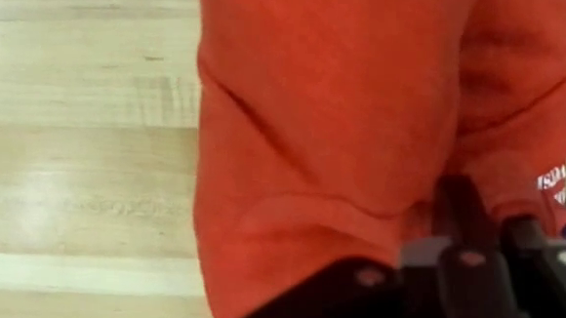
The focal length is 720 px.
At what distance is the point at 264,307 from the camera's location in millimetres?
111

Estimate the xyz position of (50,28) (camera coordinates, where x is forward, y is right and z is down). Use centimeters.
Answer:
(31.5, -9.8, -5.6)

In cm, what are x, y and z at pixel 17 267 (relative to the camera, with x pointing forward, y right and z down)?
(40.1, -14.1, 5.8)

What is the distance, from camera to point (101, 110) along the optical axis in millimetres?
334

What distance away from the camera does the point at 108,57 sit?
0.317 m

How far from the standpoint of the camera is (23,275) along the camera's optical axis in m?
0.404

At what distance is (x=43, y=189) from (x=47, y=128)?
3.7 cm

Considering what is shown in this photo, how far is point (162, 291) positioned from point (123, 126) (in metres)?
0.102

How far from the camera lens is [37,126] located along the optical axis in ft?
1.136

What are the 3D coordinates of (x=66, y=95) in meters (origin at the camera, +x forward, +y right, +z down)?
(0.333, -0.096, -0.029)

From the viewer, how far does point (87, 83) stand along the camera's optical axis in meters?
0.327

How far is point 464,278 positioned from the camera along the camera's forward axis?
0.381 feet

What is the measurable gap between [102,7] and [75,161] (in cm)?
8.4

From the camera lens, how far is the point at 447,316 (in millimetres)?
101

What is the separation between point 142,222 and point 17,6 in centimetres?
11.8

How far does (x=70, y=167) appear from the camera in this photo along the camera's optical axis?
1.168 feet

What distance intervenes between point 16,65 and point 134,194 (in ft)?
0.260
